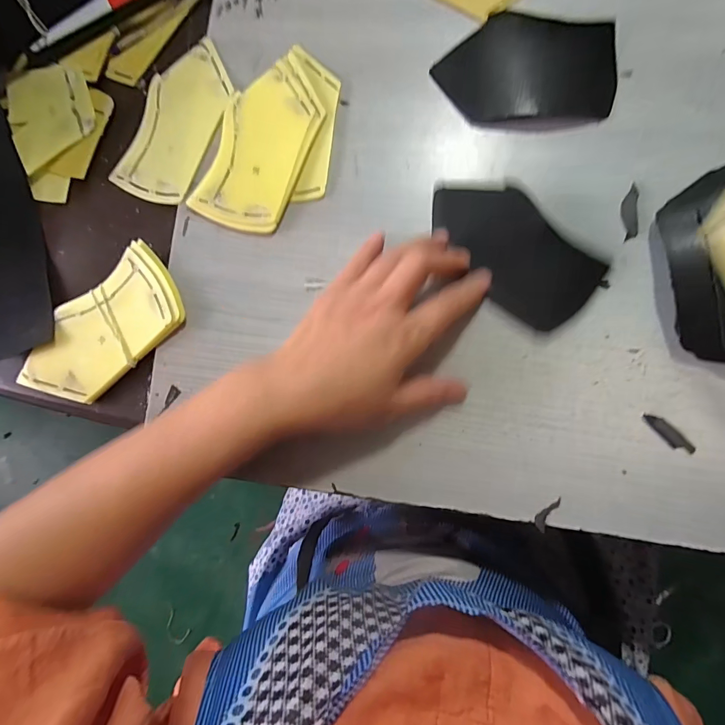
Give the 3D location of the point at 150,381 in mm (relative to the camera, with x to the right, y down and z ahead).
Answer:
(-169, 15, 317)

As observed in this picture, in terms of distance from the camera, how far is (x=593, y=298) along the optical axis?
0.287 m

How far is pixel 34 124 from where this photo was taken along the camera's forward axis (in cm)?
34.9

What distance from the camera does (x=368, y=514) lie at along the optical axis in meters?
0.404

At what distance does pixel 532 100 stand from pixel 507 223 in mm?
106

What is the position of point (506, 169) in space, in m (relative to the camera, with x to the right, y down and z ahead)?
(0.110, -0.147, 0.305)

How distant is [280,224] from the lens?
12.46 inches

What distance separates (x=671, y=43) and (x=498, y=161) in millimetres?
156

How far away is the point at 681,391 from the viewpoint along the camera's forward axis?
0.888 feet

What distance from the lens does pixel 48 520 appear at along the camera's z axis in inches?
9.16

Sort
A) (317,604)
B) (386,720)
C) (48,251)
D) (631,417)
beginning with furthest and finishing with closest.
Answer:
(48,251), (631,417), (317,604), (386,720)

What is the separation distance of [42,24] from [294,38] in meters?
0.213

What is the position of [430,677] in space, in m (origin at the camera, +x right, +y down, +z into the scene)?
(0.032, 0.150, 0.190)

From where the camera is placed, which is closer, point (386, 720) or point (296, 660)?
point (386, 720)

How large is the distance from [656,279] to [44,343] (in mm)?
471

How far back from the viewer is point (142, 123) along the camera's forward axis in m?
0.342

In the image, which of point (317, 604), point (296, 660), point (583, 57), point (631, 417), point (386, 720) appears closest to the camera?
point (386, 720)

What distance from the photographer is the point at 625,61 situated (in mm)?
302

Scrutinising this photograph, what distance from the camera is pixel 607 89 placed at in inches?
11.86

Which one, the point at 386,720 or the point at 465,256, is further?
the point at 465,256

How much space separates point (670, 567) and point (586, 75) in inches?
47.93

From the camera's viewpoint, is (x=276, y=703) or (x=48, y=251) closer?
(x=276, y=703)

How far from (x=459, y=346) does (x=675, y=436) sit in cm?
15.3
